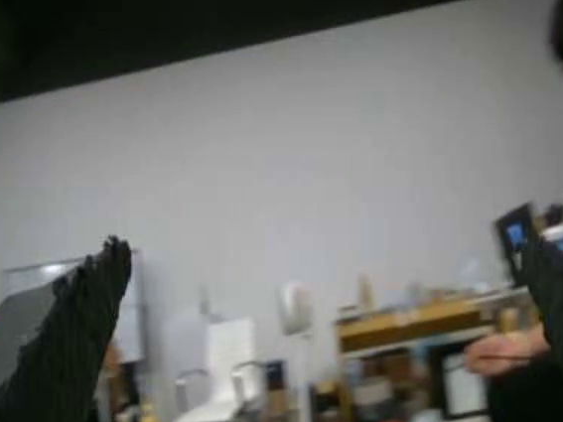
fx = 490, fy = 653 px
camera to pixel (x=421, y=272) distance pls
It's 4.60 metres away.
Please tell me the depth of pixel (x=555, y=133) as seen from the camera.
The camera is 4.70 metres from pixel (x=555, y=133).
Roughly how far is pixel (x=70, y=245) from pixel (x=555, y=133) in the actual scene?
Roughly 4.93 metres in a straight line.
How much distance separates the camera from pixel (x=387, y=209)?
Maybe 4.75 metres.
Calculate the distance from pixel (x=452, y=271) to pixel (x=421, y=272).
~0.29 metres
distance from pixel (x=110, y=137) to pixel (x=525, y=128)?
Estimated: 4.20 metres.
